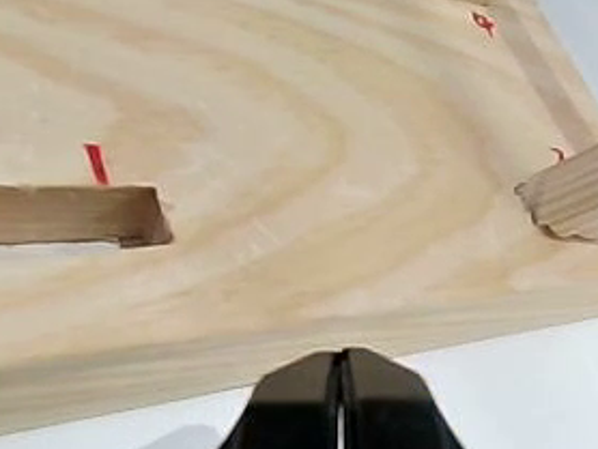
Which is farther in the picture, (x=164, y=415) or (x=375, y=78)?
(x=375, y=78)

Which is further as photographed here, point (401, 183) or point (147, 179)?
point (401, 183)

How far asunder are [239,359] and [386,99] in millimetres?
86

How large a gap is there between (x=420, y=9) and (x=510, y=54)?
1.41 inches

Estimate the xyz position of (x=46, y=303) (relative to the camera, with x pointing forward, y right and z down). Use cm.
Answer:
(10.5, -4.0, 1.3)

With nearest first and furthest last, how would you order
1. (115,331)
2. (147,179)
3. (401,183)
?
(115,331) < (147,179) < (401,183)

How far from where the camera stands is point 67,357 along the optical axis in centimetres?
10.3

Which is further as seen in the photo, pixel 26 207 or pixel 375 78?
pixel 375 78

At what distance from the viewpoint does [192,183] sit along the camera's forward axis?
132 millimetres

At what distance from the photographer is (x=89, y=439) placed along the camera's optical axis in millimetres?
117

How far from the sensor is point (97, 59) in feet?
0.468

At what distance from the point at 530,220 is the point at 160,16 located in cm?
10.5

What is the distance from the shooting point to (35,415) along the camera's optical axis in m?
0.112

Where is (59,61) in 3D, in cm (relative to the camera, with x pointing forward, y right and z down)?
(13.7, -4.6, -3.1)

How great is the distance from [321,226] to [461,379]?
6.0 cm

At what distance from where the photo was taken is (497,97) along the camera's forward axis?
207mm

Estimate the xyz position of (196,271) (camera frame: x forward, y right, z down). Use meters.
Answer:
(0.120, -0.018, 0.009)

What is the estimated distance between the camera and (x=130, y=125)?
0.134 metres

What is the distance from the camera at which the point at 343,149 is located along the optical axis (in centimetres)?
15.8

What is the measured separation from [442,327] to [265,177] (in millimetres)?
56

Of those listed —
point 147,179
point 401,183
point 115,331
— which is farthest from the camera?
point 401,183

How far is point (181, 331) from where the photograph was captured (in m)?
0.111

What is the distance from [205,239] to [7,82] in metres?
0.045
